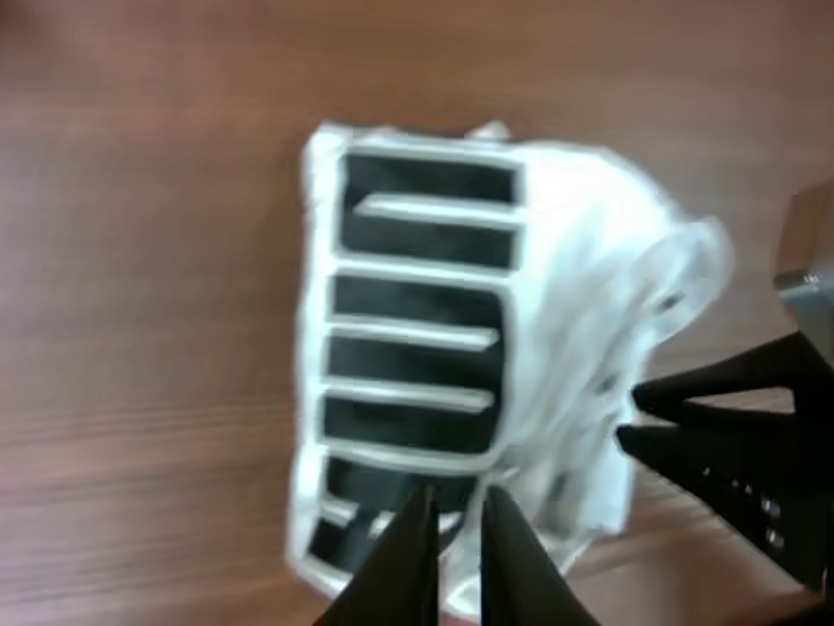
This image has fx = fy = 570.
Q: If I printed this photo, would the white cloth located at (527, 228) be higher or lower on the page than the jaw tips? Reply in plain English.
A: In the photo, the white cloth located at (527, 228) appears higher than the jaw tips.
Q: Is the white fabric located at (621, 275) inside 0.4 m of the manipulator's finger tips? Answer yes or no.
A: yes
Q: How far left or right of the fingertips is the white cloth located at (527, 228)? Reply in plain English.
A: 0.029 m right or so.
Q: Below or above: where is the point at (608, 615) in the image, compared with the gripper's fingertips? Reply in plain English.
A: In the image, the point at (608, 615) is below the gripper's fingertips.
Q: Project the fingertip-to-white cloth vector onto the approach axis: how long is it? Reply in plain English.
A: 0.180 m.
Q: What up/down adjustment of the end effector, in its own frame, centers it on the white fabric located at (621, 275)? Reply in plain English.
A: The gripper should go 0.032 m down.
